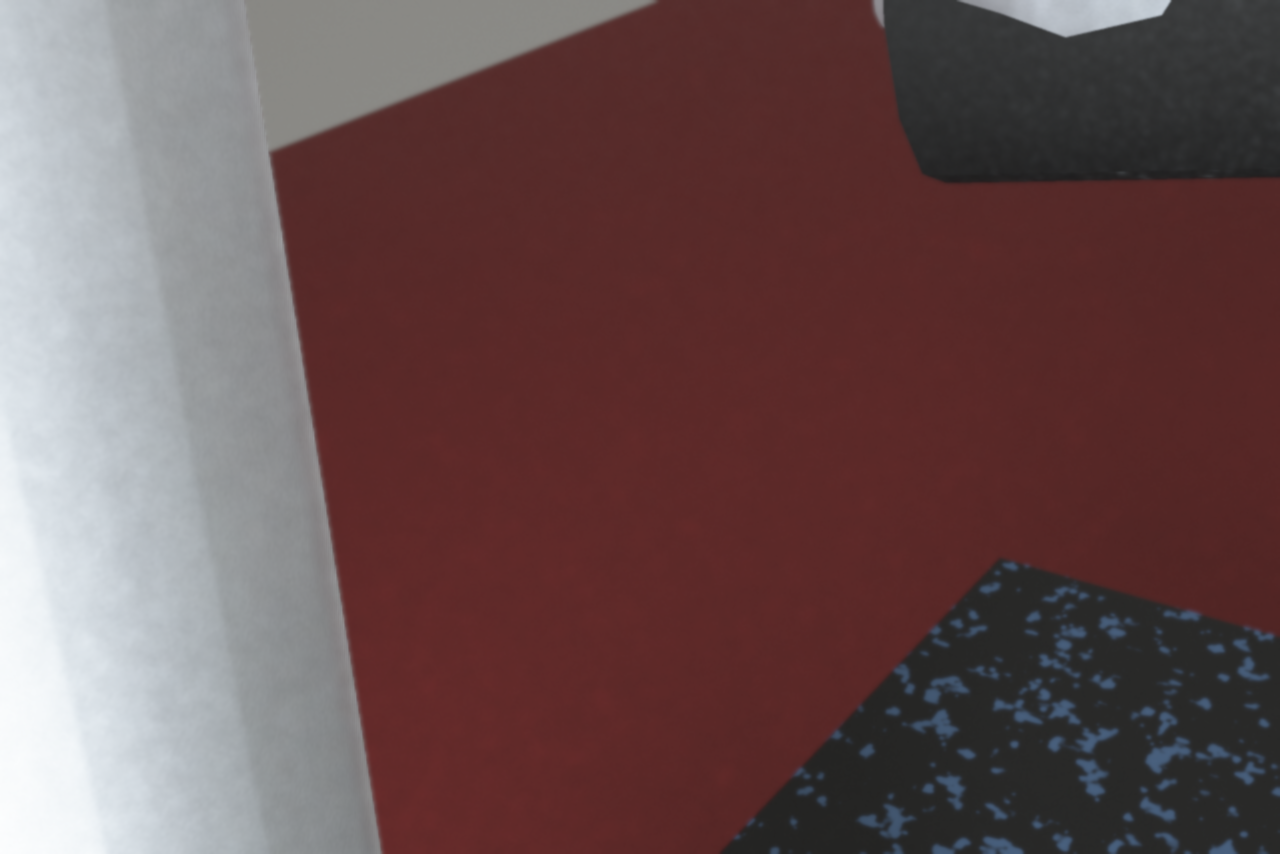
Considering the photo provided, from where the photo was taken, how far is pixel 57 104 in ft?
0.418

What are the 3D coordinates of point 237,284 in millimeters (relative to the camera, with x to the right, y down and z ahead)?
(-46, -16, 150)

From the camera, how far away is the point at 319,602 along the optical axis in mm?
168

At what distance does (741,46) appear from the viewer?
4.877m

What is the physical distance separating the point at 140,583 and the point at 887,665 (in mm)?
1574

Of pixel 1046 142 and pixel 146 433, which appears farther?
pixel 1046 142

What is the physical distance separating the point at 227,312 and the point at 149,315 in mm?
12

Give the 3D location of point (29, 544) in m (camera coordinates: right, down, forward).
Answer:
(-0.062, 0.012, 0.132)

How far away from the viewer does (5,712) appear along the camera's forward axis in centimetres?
13.6

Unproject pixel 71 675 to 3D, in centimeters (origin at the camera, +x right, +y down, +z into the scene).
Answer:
(-6.0, 2.6, 13.7)

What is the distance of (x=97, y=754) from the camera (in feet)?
0.462

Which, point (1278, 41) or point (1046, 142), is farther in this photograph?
point (1046, 142)

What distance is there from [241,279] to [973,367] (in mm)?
2253

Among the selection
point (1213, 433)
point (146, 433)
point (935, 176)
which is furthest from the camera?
point (1213, 433)

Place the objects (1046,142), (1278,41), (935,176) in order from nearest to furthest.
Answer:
(1278,41), (1046,142), (935,176)

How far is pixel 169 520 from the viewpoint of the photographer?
142mm

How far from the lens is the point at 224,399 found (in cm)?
14.8

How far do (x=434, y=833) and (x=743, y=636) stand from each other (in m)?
0.480

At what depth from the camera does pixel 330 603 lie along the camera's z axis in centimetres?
17.7

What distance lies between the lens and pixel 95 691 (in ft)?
0.457

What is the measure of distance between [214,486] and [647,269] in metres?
2.887

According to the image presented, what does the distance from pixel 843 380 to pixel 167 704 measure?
2.249m
